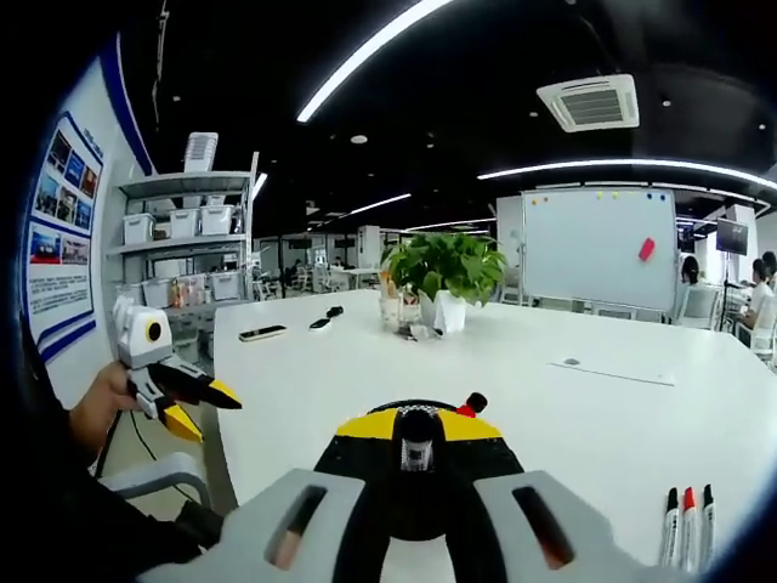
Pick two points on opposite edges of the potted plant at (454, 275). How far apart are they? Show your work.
Actual size ≈ 25.3 cm
Opposite edges: (421, 233), (475, 302)
Size in the image = √((475 - 421)² + (302 - 233)²) = 88 px
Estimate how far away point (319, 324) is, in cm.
83.3
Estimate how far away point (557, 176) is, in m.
3.793
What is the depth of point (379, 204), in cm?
537.4
